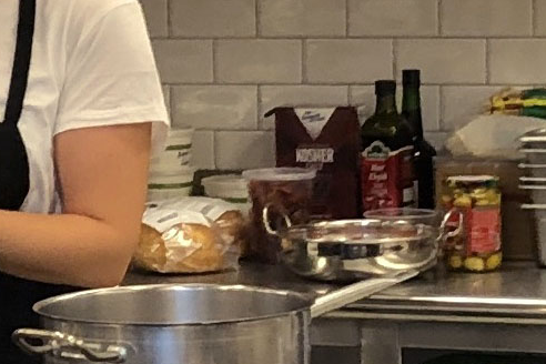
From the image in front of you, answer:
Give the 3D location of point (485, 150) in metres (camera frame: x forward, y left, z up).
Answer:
(3.67, -0.41, 0.06)

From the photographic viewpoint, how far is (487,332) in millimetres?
3319

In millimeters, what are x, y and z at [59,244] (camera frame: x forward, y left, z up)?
(2225, 254, -75)

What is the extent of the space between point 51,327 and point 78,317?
0.14 metres

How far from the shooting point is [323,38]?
12.9 feet

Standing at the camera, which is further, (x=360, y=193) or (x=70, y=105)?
(x=360, y=193)

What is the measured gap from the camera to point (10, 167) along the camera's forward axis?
7.67ft

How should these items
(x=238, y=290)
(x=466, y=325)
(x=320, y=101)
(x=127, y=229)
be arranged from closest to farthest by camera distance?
(x=238, y=290)
(x=127, y=229)
(x=466, y=325)
(x=320, y=101)

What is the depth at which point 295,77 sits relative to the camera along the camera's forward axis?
13.0ft

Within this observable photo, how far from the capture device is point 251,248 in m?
3.73

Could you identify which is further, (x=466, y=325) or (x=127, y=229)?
(x=466, y=325)

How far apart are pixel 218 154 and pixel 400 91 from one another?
1.36 feet

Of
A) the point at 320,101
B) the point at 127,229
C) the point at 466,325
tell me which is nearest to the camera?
the point at 127,229

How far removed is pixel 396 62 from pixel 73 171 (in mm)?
1693

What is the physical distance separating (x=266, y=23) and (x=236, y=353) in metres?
2.36

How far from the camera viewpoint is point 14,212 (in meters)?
2.25

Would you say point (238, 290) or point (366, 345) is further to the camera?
point (366, 345)

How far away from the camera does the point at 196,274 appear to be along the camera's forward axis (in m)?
3.56

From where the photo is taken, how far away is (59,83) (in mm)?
2348

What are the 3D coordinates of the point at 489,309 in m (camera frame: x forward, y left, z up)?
(3.30, -0.38, -0.22)

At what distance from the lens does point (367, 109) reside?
3898mm

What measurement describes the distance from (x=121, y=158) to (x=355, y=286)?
1.59 ft

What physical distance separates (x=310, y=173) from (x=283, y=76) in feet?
1.14
